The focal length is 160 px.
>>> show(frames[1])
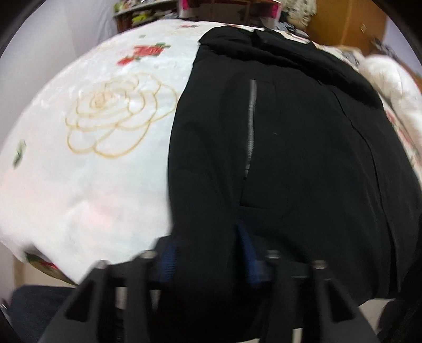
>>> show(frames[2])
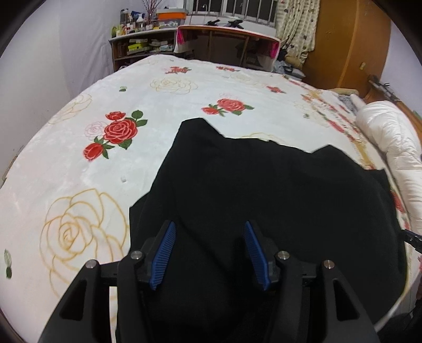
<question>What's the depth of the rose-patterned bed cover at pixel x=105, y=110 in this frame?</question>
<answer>343 millimeters</answer>
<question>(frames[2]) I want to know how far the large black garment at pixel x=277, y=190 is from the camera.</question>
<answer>166 millimeters</answer>
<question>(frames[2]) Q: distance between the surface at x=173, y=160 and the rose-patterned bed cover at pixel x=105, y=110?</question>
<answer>335 millimeters</answer>
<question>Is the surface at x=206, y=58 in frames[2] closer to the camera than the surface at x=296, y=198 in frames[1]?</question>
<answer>no</answer>
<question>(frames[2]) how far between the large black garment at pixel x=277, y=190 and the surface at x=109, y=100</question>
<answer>497 millimeters</answer>
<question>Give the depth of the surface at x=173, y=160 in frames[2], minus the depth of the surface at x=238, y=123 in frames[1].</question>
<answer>34 millimeters</answer>
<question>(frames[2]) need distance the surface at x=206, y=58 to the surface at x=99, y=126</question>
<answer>1530 millimeters</answer>
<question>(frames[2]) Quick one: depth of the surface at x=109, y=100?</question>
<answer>375 millimeters</answer>
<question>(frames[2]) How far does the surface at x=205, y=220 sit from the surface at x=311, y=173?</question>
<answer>149 millimeters</answer>
